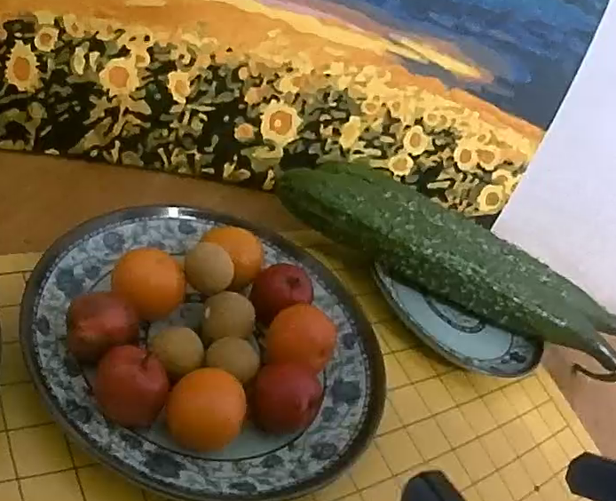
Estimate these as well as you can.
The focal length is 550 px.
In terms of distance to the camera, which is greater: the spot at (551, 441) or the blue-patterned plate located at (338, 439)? spot at (551, 441)
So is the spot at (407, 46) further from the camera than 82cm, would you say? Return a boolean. false
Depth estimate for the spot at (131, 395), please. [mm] 194
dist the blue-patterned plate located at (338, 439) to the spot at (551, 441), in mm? 176
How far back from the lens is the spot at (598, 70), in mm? 391
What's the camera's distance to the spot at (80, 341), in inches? 8.1
